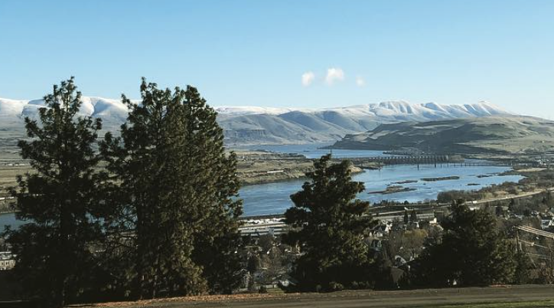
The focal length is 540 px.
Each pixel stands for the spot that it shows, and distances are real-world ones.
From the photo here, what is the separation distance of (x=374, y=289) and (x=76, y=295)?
16.0 metres

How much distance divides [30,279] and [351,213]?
56.1 feet

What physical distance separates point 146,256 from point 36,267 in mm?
5079

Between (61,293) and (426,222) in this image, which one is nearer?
(61,293)

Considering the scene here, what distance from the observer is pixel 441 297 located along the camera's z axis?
2370cm

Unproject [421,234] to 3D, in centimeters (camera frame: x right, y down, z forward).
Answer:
(1759, 971, 6632)

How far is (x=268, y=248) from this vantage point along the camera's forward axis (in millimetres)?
60047

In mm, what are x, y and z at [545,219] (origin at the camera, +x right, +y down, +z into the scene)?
(36895, 8992, 74140)

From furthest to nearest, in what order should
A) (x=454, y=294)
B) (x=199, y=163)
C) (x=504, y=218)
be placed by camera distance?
(x=504, y=218), (x=199, y=163), (x=454, y=294)

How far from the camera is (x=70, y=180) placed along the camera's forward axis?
90.2ft

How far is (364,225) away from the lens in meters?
32.2

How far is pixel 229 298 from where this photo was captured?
83.6 feet

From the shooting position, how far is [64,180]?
2733 centimetres

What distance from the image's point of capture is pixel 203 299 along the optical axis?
2560cm

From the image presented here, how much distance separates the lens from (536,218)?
240ft

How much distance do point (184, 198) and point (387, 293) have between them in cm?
1093

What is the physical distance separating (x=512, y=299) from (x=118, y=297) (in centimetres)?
1834

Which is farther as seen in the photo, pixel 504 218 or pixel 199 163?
pixel 504 218

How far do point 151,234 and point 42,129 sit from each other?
7.46m

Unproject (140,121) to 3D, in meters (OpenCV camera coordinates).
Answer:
(-7.14, -1.72, 28.72)

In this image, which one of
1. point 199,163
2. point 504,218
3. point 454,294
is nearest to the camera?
point 454,294

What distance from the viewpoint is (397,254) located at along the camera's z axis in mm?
57022

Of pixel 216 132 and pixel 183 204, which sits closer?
pixel 183 204
